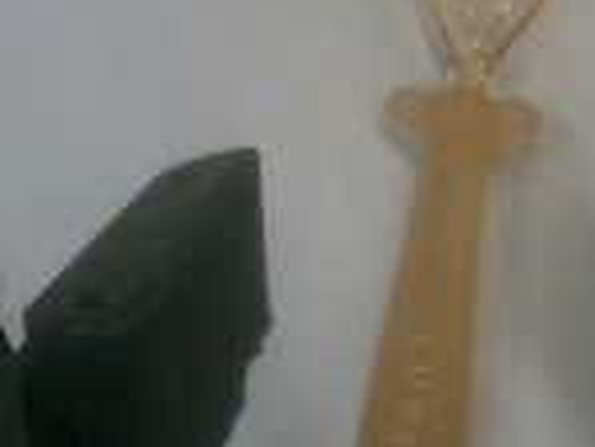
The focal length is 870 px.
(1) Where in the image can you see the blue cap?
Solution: Not visible
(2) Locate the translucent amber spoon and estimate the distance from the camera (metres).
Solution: x=449, y=305, 0.142 m
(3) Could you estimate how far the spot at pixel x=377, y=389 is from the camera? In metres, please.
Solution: 0.139
